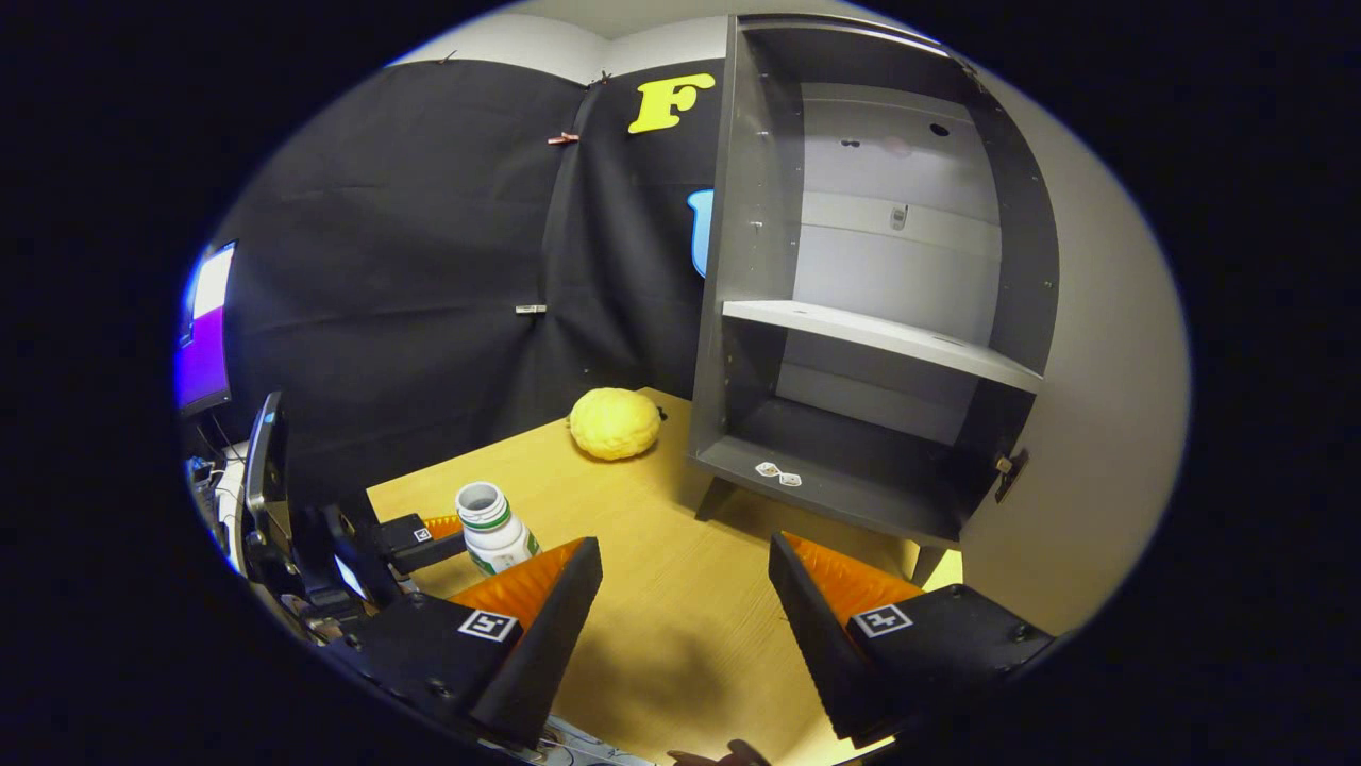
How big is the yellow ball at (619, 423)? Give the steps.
Real size ≈ 16.5 cm
Edge pixels: (568, 423), (660, 423)
Size in pixels = 660 - 568 = 92 px
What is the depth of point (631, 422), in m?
0.551
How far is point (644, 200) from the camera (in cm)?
79.3
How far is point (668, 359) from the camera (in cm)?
85.3
